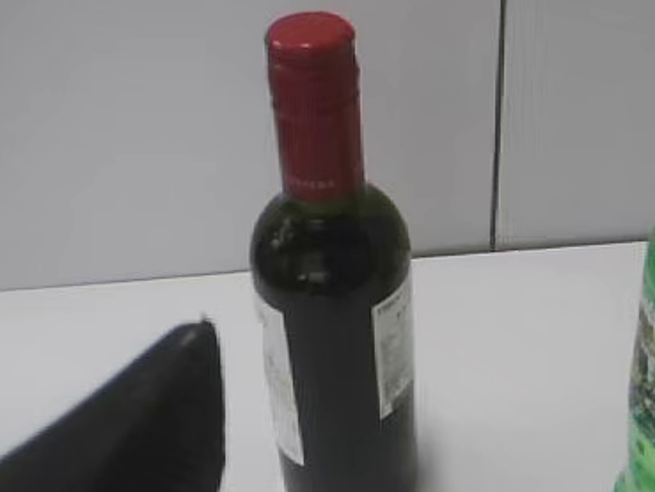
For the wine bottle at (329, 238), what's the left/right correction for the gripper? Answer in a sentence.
I need to move sideways to line up with the wine bottle at (329, 238), and the move is 1.6 inches to the left.

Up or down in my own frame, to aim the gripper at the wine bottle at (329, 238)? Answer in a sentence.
For pointing at the wine bottle at (329, 238), the required vertical shift in the gripper frame is down.

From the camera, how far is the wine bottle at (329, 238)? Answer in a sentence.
The image puts the wine bottle at (329, 238) at a depth of 11.7 inches.

